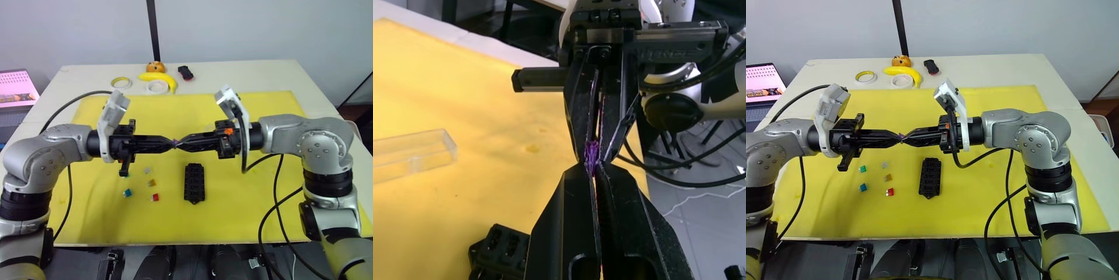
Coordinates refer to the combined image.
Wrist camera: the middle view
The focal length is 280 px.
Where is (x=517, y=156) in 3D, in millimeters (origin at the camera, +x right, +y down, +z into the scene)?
(-50, 20, 335)

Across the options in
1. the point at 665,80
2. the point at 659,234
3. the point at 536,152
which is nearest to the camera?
the point at 659,234

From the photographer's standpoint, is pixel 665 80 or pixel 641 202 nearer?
pixel 641 202

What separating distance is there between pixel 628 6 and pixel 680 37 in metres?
0.03

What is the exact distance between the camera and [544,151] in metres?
0.36

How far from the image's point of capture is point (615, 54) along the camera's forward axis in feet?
0.47

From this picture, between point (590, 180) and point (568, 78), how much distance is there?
73mm

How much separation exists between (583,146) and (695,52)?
0.10 m

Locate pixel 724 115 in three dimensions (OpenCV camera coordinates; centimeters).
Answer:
(17.6, -2.6, 29.0)

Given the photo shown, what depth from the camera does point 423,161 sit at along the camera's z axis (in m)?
0.28

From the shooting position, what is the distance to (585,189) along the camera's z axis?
7.5cm

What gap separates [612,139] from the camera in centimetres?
10.7

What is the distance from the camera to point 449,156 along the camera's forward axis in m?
0.30

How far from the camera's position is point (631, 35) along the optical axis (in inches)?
5.54

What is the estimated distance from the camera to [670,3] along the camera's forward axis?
0.25 m

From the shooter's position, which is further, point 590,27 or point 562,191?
point 590,27

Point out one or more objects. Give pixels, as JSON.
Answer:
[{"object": "clear cover", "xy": [402, 155]}]

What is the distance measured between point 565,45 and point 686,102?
0.17 metres
